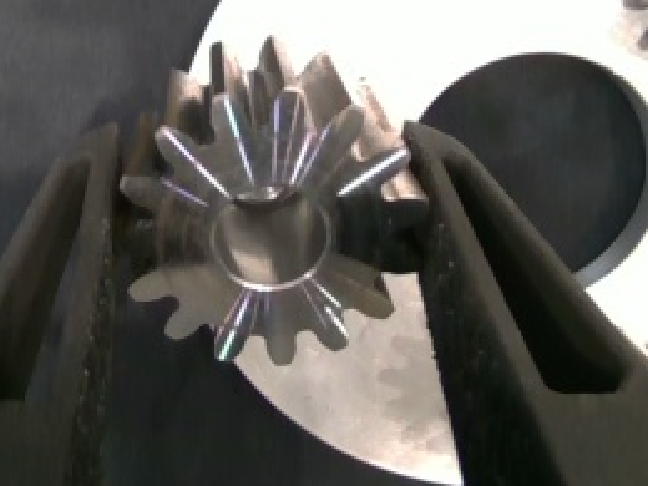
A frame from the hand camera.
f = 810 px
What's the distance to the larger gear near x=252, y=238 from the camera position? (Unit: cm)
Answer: 11 centimetres, roughly.
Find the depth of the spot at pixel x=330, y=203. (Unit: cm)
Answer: Roughly 11 centimetres from the viewpoint.
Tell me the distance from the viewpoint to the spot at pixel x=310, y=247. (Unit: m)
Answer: Maybe 0.11 metres.
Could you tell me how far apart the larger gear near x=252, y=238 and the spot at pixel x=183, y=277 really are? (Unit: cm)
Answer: Just about 1 centimetre.
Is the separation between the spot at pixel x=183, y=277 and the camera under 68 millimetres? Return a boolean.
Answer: False
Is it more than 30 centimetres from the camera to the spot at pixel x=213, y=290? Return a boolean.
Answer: False
